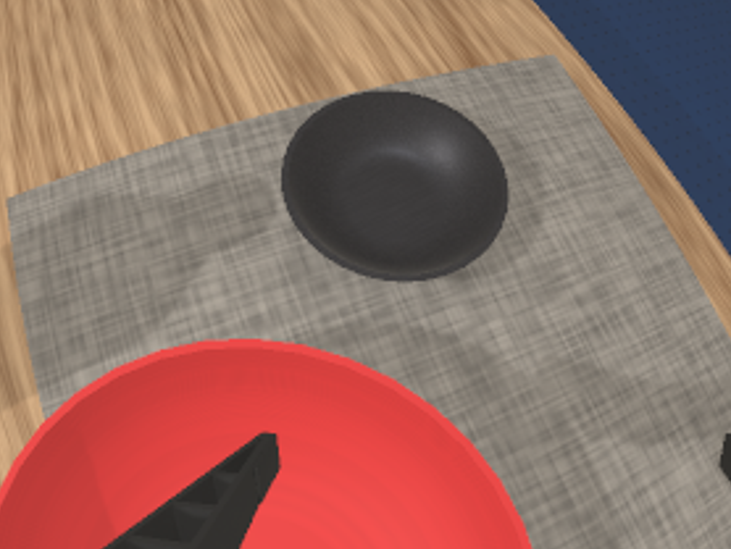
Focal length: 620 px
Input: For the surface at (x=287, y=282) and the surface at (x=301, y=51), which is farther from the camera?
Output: surface at (x=301, y=51)
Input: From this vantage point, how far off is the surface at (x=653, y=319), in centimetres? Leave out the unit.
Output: 26.5
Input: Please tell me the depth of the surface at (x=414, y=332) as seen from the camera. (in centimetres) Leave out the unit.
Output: 25.1
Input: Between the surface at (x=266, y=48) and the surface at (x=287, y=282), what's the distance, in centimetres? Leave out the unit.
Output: 13.5
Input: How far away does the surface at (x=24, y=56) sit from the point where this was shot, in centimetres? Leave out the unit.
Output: 29.6
